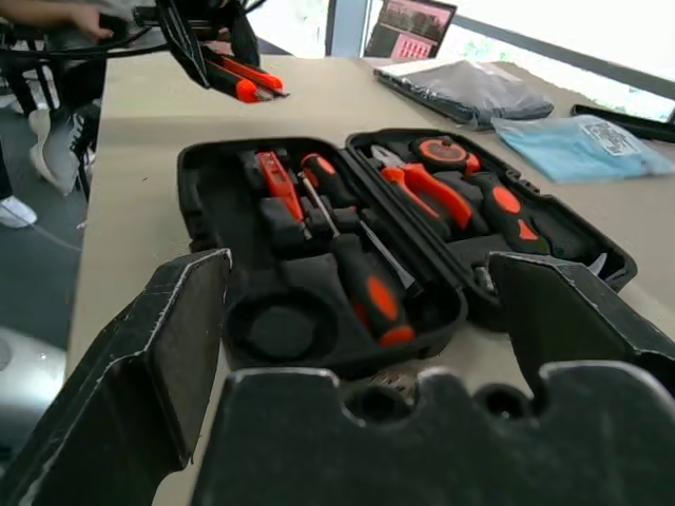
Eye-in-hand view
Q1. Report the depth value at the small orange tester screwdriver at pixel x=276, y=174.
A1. roughly 350 mm

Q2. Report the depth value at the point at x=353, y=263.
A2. roughly 261 mm

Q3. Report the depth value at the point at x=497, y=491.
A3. roughly 38 mm

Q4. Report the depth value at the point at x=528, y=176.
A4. roughly 458 mm

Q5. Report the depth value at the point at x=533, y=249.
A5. roughly 292 mm

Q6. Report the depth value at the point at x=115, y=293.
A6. roughly 253 mm

